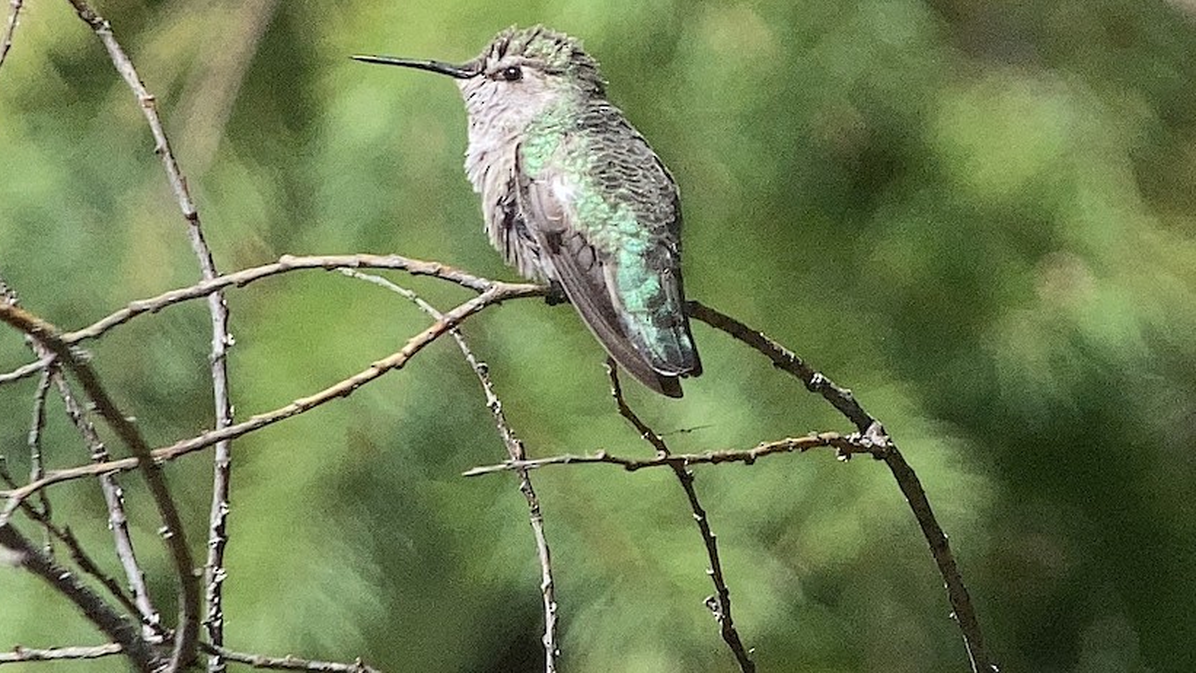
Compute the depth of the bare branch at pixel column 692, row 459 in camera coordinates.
0.334 m
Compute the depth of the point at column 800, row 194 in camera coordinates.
0.591 m
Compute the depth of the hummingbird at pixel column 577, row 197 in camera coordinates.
0.494 m
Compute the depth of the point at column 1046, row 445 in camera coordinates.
0.644 m
